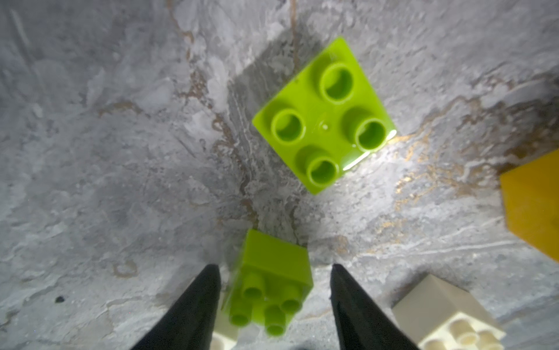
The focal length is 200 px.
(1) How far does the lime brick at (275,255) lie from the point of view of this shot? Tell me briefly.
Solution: Maybe 3.3 inches.
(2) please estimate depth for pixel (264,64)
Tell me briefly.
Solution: Roughly 2.7 inches.
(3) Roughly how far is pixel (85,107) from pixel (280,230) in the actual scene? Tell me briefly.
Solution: About 3.6 inches, straight-line.
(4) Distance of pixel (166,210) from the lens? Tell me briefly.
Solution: 3.6 inches or so.
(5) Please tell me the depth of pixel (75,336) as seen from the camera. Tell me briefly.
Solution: About 5.0 inches.
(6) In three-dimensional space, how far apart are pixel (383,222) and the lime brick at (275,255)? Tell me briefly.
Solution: Roughly 2.1 inches.
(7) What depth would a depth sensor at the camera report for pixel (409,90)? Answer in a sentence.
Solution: It's roughly 2.8 inches from the lens.
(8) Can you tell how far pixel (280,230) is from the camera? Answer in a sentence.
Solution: I'd estimate 3.8 inches.
